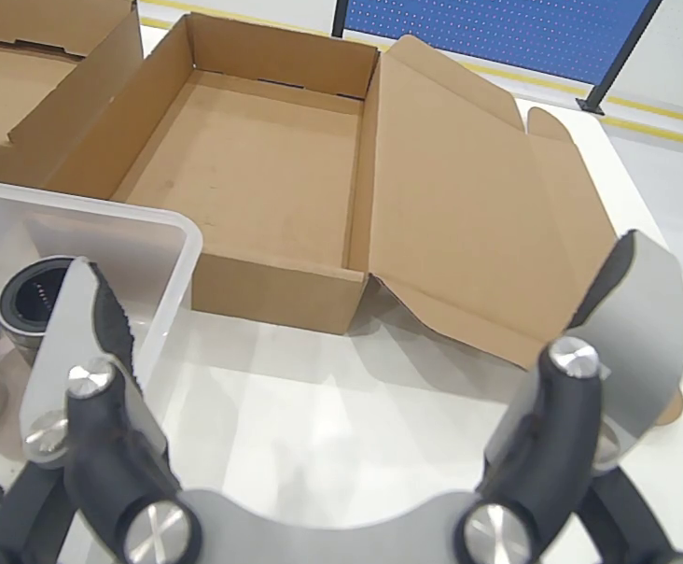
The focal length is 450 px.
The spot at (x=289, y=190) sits 0.40 m from the camera.
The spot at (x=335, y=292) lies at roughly 0.28 m from the camera.
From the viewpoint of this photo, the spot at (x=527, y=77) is 2.32 m away.
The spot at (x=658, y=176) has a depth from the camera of 1.99 m.
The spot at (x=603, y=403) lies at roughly 0.08 m from the camera.
